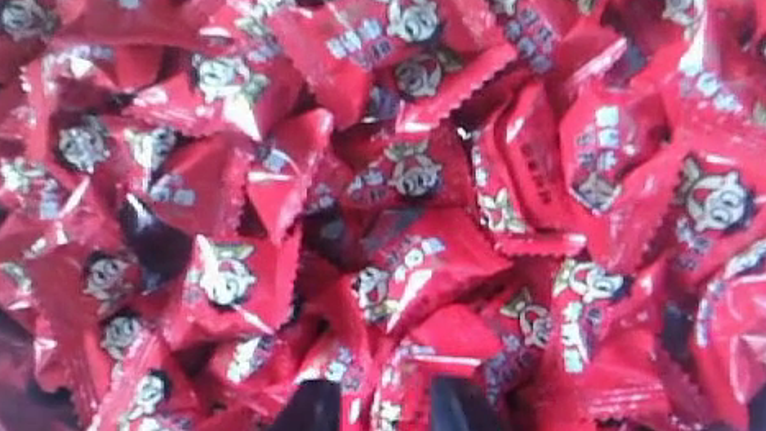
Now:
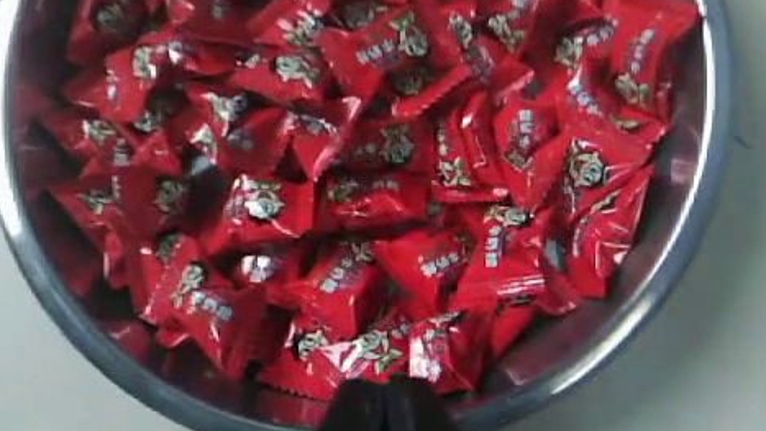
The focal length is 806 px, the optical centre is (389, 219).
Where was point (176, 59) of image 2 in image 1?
[81, 73]
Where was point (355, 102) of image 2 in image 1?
[324, 121]
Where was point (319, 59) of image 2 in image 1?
[278, 56]
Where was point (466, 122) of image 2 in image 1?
[512, 133]
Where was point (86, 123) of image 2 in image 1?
[5, 163]
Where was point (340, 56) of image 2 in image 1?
[305, 50]
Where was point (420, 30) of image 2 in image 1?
out of view
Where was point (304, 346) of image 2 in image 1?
out of view
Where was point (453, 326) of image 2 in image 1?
out of view
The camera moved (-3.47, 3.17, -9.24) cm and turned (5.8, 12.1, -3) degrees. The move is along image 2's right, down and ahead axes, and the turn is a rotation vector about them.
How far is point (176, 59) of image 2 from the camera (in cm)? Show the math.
Match in image 1: (81, 73)
Lens distortion: small
Without the rotation = (81, 73) rotated by (-5.8, -12.1, 3) degrees = (-121, 123)
Shift in x = -121 - 176 = -297 px
Pixels from centre = -121 - 389 = -510 px
Depth = (focal length · move right - pixels from centre · move ahead) / shift = (806 · (-3.47) - (-510) · (-9.24)) / (-297) = (-2796.82 - 4712.4) / (-297) = -7509.22 / (-297) = 25.3 cm
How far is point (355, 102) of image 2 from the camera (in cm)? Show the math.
Match in image 1: (324, 121)
Lens distortion: small
Without the rotation = (324, 121) rotated by (-5.8, -12.1, 3) degrees = (151, 193)
Shift in x = 151 - 355 = -204 px
Pixels from centre = 151 - 389 = -238 px
Depth = (focal length · move right - pixels from centre · move ahead) / shift = (806 · (-3.47) - (-238) · (-9.24)) / (-204) = (-2796.82 - 2199.12) / (-204) = -4995.94 / (-204) = 24.5 cm
